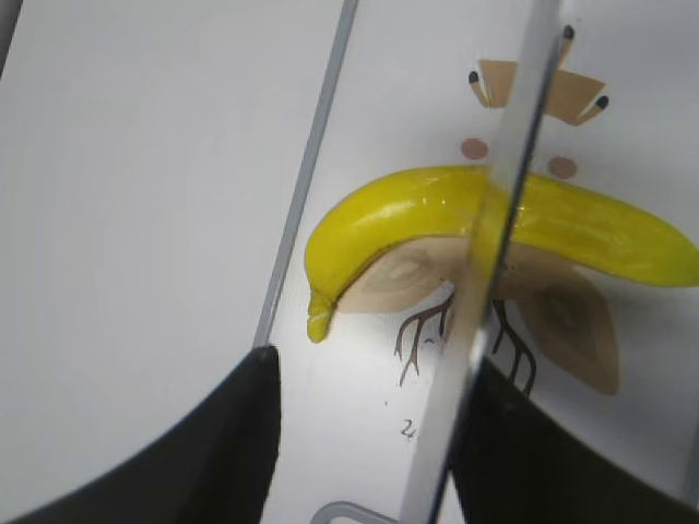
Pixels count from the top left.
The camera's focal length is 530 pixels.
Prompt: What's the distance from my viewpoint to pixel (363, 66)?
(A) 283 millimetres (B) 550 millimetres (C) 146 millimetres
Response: A

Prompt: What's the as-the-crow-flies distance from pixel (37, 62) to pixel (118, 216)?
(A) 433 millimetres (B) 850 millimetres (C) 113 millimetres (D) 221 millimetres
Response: C

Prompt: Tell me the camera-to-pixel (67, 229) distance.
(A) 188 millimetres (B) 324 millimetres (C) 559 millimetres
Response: B

